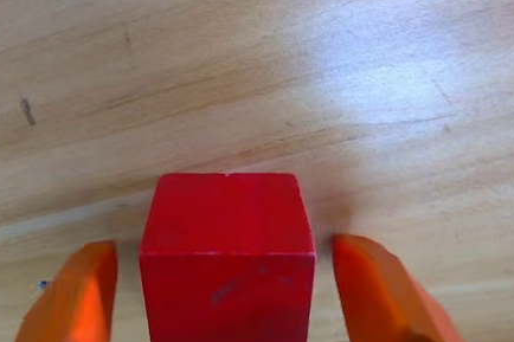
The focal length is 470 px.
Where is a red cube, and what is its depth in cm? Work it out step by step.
Pixel: (226, 265)
Edge pixels: (141, 271), (314, 271)
Size in the image = 314 - 141 = 173 px
True size ≈ 3.9 cm
Distance = focal length × true size / size in the image = 470 × 3.9 / 173 = 10.6 cm
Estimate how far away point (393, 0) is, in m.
0.11
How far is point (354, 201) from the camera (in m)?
0.14
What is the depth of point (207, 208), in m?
0.12
